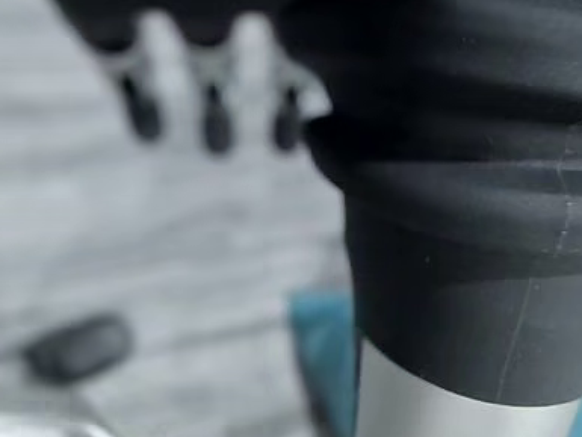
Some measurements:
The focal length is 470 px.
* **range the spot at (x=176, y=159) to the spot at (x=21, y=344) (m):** 0.278
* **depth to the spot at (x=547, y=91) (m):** 0.068
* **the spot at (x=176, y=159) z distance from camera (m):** 0.601
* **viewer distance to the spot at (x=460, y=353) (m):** 0.089
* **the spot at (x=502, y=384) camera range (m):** 0.090
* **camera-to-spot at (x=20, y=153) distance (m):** 0.559
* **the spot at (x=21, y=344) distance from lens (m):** 0.511
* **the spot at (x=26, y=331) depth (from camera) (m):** 0.515
